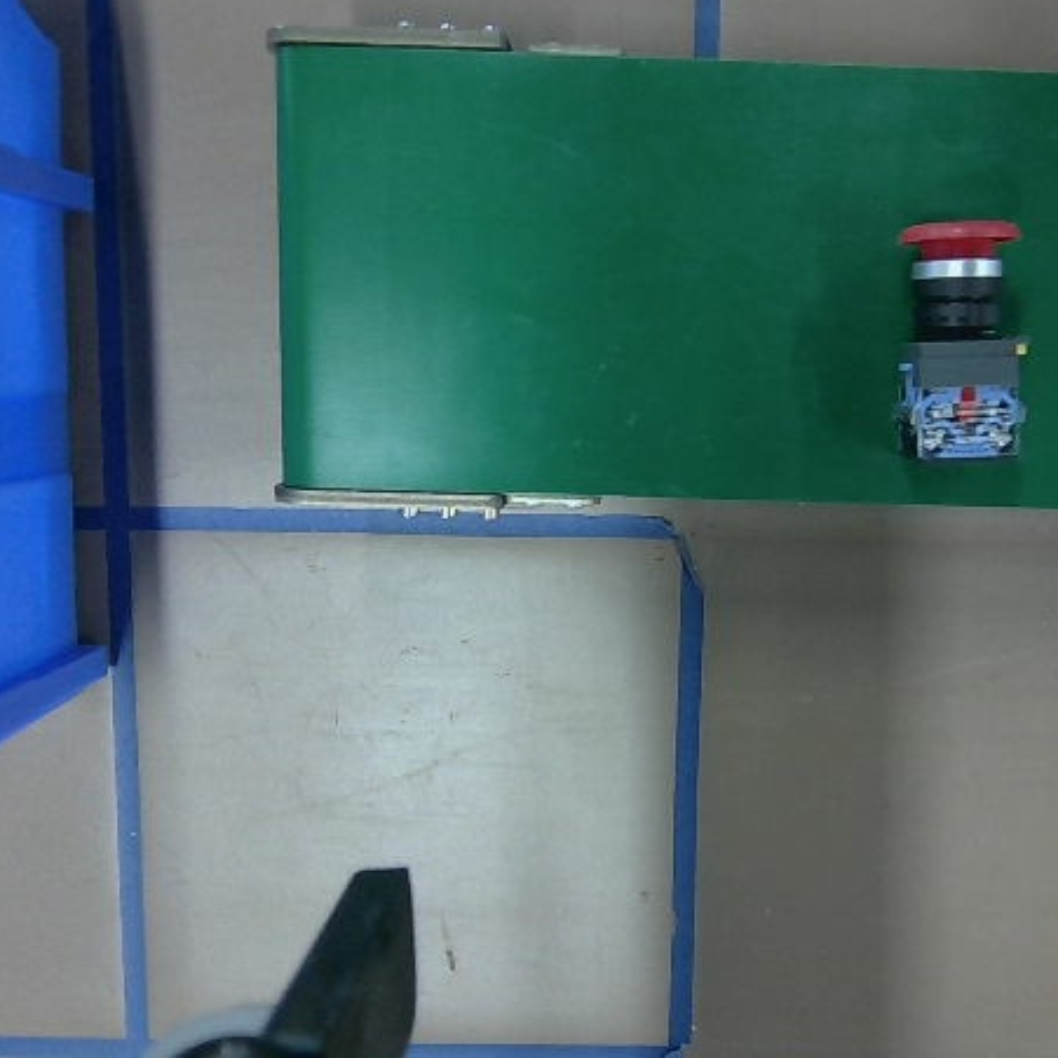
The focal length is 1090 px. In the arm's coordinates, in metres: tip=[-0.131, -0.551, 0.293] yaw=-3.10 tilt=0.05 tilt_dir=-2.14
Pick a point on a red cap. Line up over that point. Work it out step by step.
Red cap: pixel (941, 238)
Going straight down, the gripper lands at: (686, 581)
Gap right in the image ≈ 0.086 m
Gap up in the image ≈ 0.130 m
Image right, in the arm's axes = (cos(yaw), sin(yaw)) = (cos(-3.10), sin(-3.10)) = (-0.999, -0.042)
Image up, in the arm's axes = (-sin(yaw), cos(yaw)) = (0.042, -0.999)
Move = gap right × image right + gap up × image up = 0.086 × (-0.999, -0.042) + 0.130 × (0.042, -0.999) = (-0.080, -0.133) m
New position = tip + move = (-0.131, -0.551) + (-0.080, -0.133) = (-0.211, -0.684) m
Length of the move = √((-0.080)² + (-0.133)²) = 0.155 m
Lined up to begin with (within 0.02 m)? 0.155 ≥ 0.02, so no
